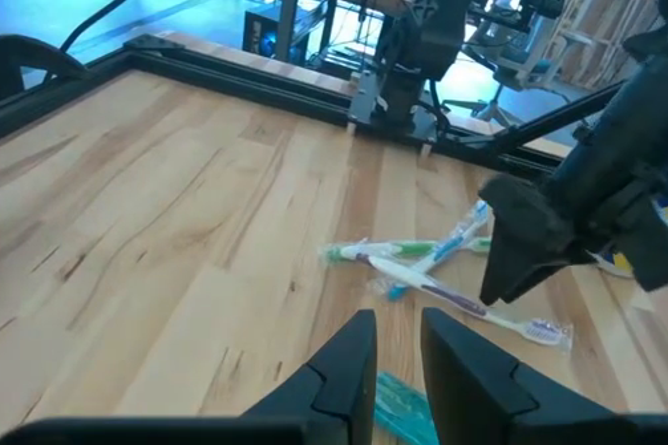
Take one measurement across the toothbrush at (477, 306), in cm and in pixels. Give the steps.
Physical span ≈ 20.4 cm
Edges: (345, 255), (561, 339)
Span in pixels = √((561 - 345)² + (339 - 255)²) = 232 px
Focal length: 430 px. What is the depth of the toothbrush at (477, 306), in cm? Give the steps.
Depth = focal length × physical span / span in pixels = 430 × 20.4 / 232 = 37.8 cm
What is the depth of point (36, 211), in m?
0.336
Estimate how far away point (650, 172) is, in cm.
26.2
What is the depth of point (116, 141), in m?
0.436
